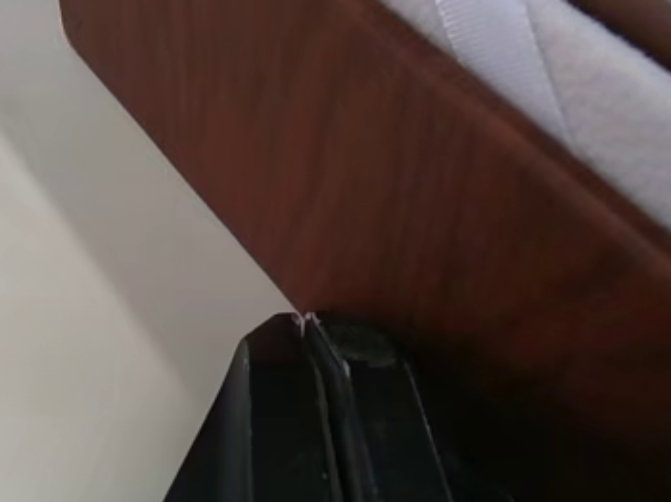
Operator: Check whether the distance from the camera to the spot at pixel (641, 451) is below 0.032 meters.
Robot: No.
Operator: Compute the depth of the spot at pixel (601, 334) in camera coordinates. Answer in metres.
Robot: The camera is 0.065 meters from the spot at pixel (601, 334).
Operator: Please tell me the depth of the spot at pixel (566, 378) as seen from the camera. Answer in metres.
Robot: Around 0.069 meters.
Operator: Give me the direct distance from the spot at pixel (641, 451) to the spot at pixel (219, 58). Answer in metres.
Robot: Somewhere around 0.062 meters.
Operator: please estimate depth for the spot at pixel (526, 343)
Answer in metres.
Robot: Depth: 0.071 meters.
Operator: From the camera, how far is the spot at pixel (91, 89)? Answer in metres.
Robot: 0.125 meters or so.
